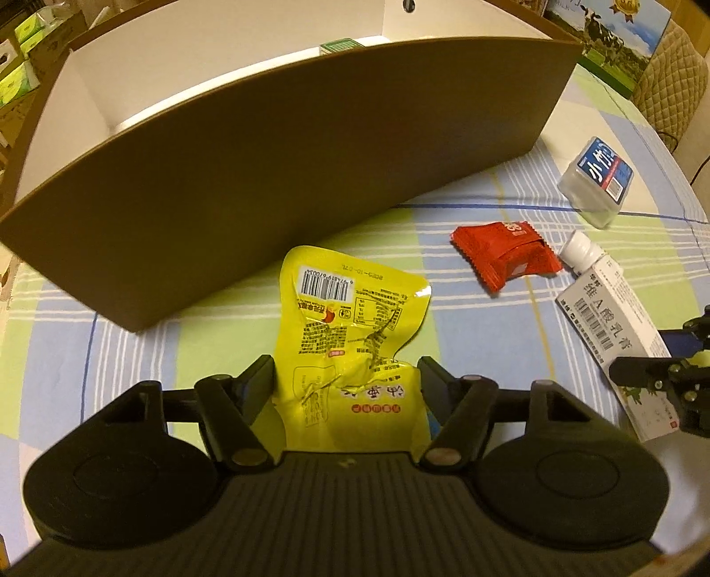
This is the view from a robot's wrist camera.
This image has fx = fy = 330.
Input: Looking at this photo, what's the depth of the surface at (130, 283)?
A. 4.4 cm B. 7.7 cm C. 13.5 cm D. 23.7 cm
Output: C
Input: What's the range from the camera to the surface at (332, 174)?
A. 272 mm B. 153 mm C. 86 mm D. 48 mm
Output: B
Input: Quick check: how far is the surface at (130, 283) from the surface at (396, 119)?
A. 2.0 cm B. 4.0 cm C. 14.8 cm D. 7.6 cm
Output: C
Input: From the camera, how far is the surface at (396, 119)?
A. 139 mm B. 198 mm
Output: A
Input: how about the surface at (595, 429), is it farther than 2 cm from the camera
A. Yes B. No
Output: A
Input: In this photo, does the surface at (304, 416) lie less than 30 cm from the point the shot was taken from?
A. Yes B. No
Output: A
